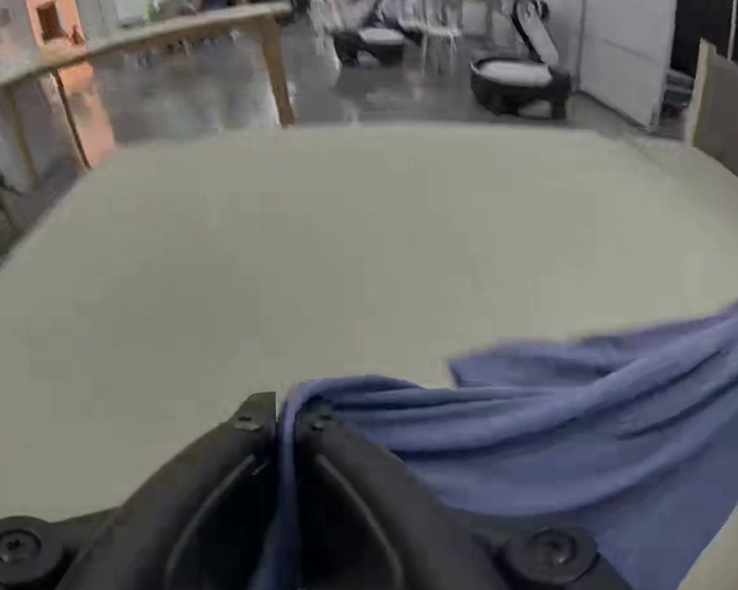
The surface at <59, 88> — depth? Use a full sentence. The distance between the camera and the surface at <59, 88> comes out to 1587 millimetres.
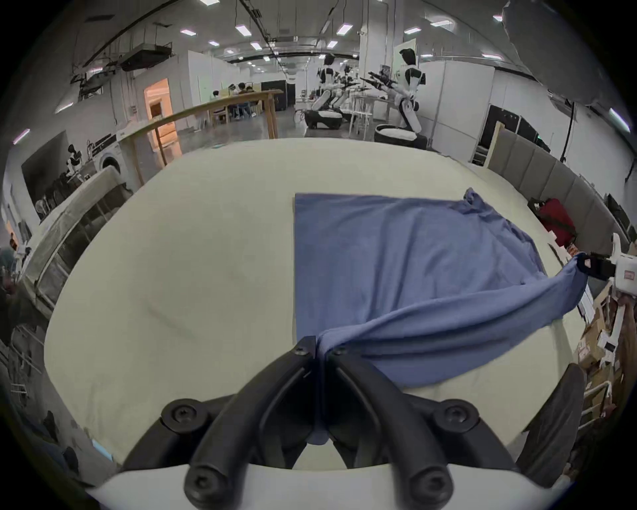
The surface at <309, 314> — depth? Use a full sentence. The distance between the camera and the surface at <309, 314> comes out to 217 millimetres.
